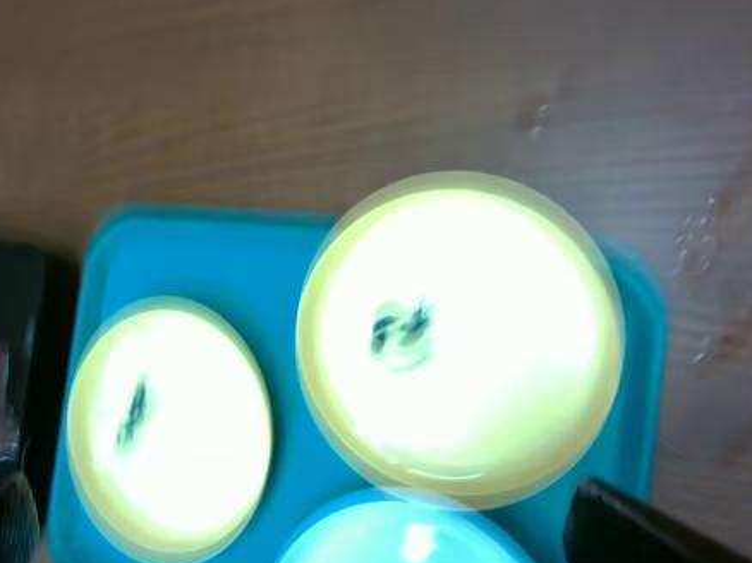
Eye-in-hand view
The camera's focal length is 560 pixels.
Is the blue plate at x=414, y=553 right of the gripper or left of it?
right
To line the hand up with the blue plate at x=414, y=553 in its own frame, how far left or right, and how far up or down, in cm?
right: 7.2 / down: 21.4
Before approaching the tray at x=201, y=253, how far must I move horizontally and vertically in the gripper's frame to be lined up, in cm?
left: 7.7 / down: 7.6
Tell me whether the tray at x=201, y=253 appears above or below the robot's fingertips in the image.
above
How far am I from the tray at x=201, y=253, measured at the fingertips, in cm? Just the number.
35.7
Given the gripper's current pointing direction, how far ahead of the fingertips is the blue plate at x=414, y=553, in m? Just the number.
0.177
